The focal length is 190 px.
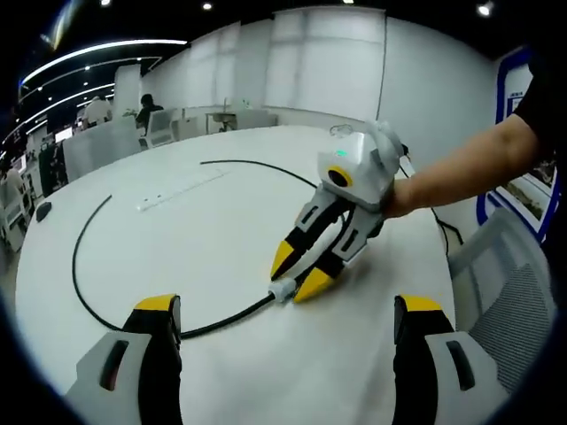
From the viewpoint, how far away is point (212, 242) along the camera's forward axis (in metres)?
0.265

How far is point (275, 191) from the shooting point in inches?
16.82

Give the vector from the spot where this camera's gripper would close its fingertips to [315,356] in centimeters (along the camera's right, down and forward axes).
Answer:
(2.4, 7.9, 2.7)

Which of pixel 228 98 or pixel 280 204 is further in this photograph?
pixel 228 98

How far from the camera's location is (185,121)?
2.720 m

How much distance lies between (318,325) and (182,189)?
0.397 m

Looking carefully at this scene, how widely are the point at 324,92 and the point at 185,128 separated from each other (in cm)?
243.5

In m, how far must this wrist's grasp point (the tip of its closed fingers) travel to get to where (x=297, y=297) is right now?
0.083

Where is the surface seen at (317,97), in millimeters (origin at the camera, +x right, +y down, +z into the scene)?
(437, -1666, 2280)

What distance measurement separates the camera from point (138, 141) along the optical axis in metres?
2.001

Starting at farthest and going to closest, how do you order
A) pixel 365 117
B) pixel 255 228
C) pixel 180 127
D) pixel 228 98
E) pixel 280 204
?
pixel 228 98 → pixel 180 127 → pixel 365 117 → pixel 280 204 → pixel 255 228

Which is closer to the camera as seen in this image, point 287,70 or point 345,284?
point 345,284

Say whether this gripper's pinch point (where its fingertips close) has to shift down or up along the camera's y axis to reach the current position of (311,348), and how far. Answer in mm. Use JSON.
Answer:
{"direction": "down", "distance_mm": 74}

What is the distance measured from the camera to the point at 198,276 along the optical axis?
0.207m

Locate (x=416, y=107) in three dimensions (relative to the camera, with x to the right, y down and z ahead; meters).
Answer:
(1.647, -1.358, 1.662)

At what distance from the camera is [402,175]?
0.733 m

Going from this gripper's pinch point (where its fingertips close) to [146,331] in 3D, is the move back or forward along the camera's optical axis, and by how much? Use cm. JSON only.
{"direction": "back", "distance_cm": 6.4}

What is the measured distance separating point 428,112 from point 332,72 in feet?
4.577

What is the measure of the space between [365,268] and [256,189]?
29.4 cm

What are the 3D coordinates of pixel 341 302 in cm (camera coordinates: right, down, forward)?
(6.5, 10.5, 20.0)

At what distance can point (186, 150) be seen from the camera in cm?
69.8

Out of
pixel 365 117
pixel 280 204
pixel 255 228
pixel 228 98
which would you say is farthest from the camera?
pixel 228 98

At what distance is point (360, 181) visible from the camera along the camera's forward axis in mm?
154

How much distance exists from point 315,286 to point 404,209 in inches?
5.91

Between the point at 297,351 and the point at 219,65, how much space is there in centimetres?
424.0

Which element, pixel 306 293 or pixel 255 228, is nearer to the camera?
pixel 306 293

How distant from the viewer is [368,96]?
6.370 ft
